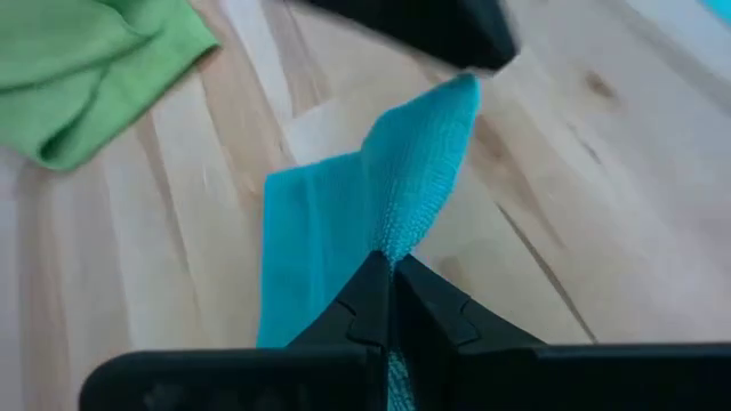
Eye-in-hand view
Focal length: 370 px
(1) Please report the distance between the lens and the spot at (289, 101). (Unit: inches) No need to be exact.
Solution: 10
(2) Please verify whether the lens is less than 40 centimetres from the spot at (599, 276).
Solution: Yep.
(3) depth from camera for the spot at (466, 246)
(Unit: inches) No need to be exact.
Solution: 8
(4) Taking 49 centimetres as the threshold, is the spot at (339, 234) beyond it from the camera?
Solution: Nope.
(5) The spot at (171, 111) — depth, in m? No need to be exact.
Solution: 0.28
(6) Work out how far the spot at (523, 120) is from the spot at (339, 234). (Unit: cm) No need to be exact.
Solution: 12
